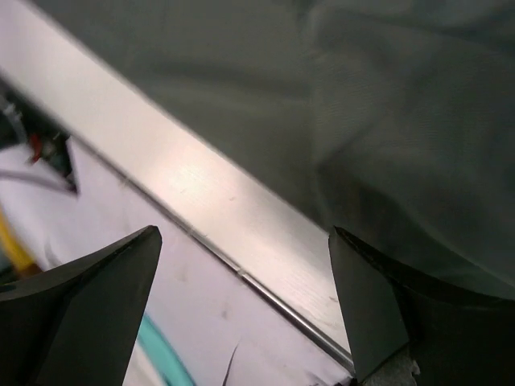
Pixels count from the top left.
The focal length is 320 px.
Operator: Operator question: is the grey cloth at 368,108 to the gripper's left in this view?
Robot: no
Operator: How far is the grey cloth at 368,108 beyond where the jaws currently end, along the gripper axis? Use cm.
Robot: 5.1 cm
